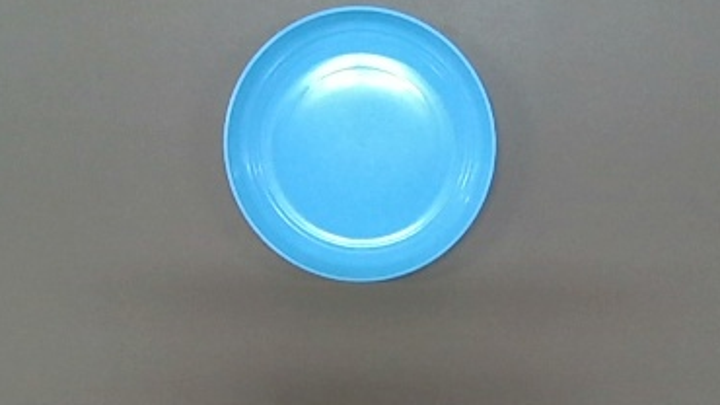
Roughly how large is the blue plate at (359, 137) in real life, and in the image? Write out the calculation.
Physical size ≈ 19.7 cm
Edges: (360, 6), (360, 281)
Size in the image = 281 − 6 = 275 px
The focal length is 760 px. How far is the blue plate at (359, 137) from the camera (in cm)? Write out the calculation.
Depth = focal length × physical size ÷ size in the image = 760 × 19.7 ÷ 275 = 54.4 cm
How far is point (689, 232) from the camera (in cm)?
57.1
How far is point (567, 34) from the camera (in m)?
0.547
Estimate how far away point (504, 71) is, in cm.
55.4
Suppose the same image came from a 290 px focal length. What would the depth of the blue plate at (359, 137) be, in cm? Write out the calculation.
Depth = focal length × physical size ÷ size in the image = 290 × 19.7 ÷ 275 = 20.8 cm
